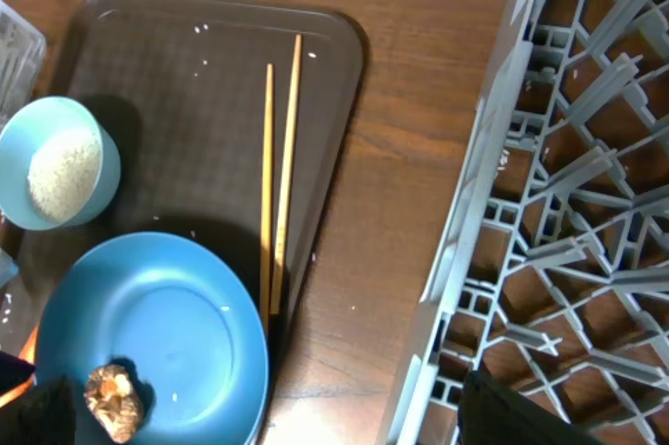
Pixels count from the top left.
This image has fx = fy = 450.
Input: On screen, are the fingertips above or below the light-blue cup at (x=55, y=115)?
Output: below
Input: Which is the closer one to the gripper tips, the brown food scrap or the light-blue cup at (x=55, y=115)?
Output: the brown food scrap
